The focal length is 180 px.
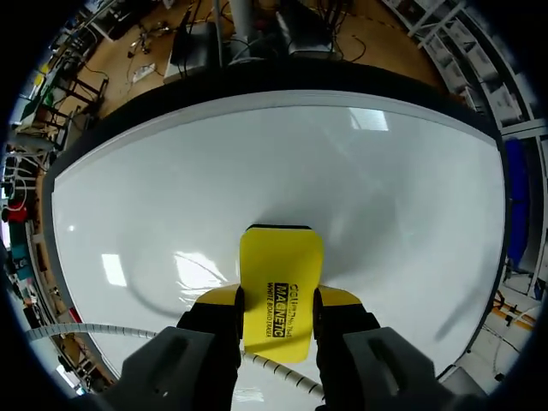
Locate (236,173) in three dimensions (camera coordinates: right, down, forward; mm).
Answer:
(-30, -26, 125)

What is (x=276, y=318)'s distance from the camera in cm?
9.4

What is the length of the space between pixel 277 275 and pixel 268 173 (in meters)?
0.069

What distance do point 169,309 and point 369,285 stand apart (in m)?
0.184

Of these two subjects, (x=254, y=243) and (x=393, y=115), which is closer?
(x=254, y=243)

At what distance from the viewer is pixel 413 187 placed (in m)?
0.129

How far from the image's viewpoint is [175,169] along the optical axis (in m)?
0.124

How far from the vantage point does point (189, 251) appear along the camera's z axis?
0.127 m

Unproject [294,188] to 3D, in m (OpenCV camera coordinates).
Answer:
(0.011, -0.015, 0.127)

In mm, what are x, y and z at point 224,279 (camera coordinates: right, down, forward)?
(-42, 54, 129)

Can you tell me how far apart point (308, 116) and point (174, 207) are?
4.96 inches

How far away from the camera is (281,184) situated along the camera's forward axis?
126 millimetres

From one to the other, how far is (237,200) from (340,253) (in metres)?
0.086

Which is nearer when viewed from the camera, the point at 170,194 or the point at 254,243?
the point at 254,243

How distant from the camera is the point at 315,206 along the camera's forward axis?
127 millimetres

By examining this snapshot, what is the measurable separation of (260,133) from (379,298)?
0.570 ft

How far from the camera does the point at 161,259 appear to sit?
0.127m

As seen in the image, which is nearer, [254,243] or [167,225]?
[254,243]

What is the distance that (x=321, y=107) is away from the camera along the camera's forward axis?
0.406 feet

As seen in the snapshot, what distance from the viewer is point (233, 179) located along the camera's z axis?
0.126 m
